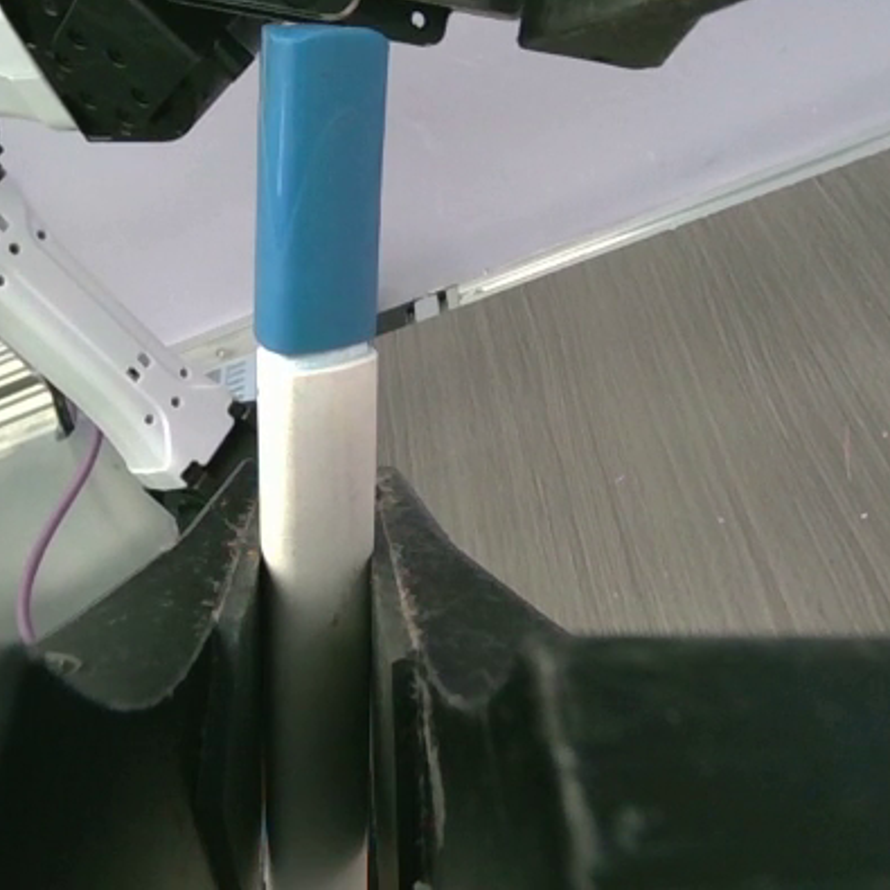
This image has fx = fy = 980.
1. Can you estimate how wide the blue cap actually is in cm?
1.1 cm
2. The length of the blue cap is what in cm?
3.0 cm
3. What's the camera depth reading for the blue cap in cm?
8.8 cm
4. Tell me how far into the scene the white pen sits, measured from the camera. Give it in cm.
10.1 cm
